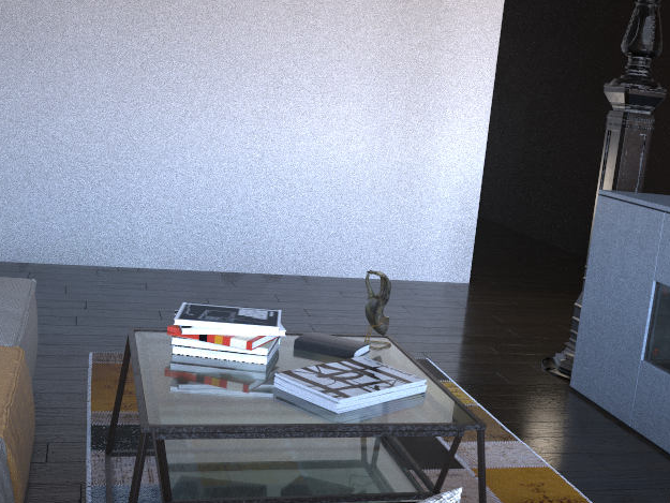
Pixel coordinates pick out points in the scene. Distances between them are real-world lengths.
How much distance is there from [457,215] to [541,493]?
3288 millimetres

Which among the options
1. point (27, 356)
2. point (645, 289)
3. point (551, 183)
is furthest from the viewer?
point (551, 183)

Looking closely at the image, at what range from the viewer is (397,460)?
2440 mm

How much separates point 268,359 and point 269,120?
3.22 meters

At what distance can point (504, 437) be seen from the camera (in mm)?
3226

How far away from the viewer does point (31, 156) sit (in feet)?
17.3

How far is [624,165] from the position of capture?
3.97 m

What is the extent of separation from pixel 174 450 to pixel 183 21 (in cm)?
344

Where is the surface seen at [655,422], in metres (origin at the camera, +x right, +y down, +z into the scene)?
(1.13, 0.60, 3.27)

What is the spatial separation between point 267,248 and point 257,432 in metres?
3.66

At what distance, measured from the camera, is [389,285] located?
8.75ft

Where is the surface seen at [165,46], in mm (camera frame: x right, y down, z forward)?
(-919, -1117, 5327)

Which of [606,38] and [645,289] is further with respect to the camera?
[606,38]

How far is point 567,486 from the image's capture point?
2840 millimetres

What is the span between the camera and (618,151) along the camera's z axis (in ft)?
13.0

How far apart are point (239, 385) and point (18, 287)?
4.26 ft

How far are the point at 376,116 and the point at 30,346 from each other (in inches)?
125

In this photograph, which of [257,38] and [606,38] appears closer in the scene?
[257,38]

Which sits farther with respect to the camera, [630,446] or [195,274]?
[195,274]

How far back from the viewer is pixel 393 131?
5.71 metres

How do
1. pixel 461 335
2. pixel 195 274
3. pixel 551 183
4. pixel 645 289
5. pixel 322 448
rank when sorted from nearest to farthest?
1. pixel 322 448
2. pixel 645 289
3. pixel 461 335
4. pixel 195 274
5. pixel 551 183

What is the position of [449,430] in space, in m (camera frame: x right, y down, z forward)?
(0.26, 0.41, 2.14)

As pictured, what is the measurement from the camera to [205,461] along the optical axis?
233cm
